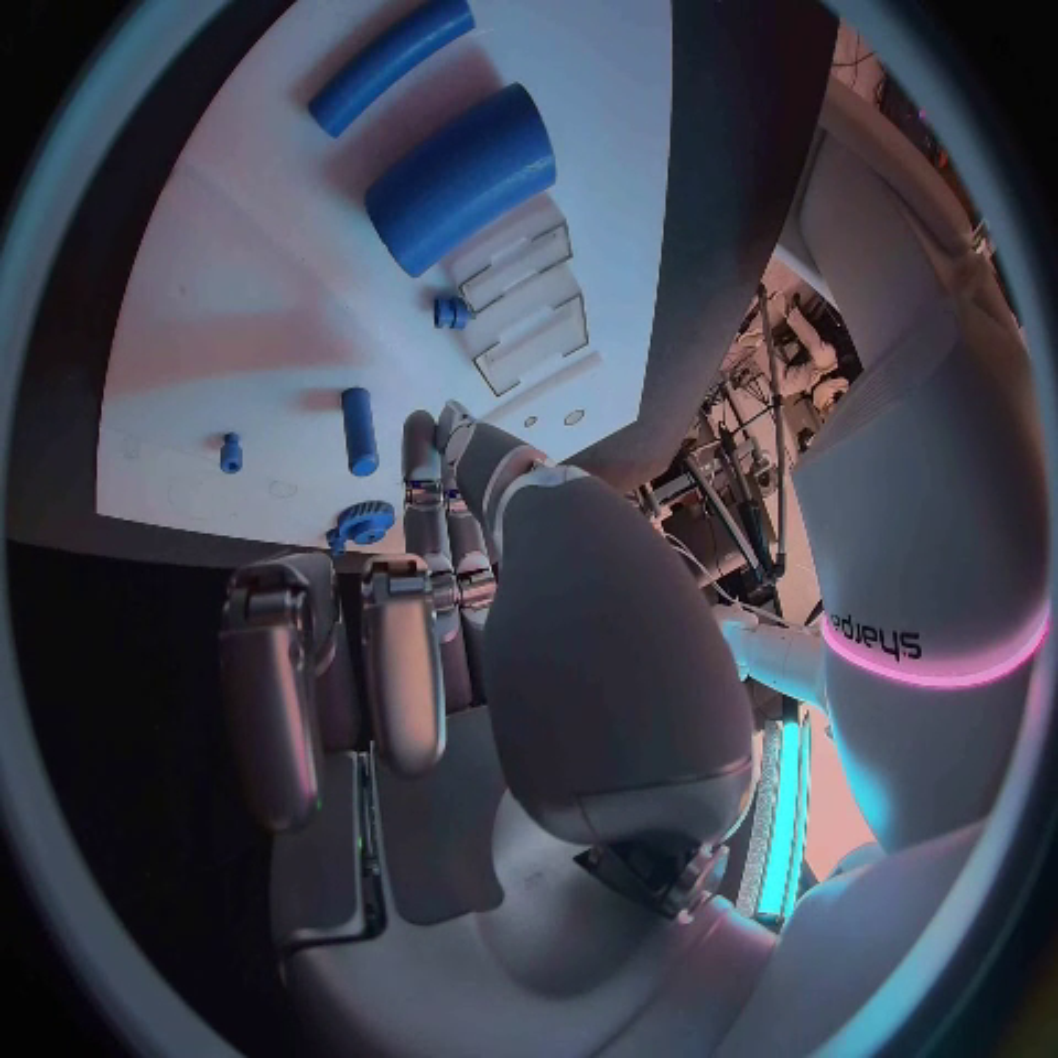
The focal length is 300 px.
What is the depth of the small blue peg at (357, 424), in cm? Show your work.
Actual span ≈ 4.1 cm
Edge pixels: (353, 388), (365, 477)
Span in pixels = sqrt((365 - 353)^2 + (477 - 388)^2) = 90 px
Depth = focal length * actual span / span in pixels = 300 * 4.1 / 90 = 13.7 cm
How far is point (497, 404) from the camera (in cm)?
21.3
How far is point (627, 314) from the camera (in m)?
0.184
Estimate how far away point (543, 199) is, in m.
0.098
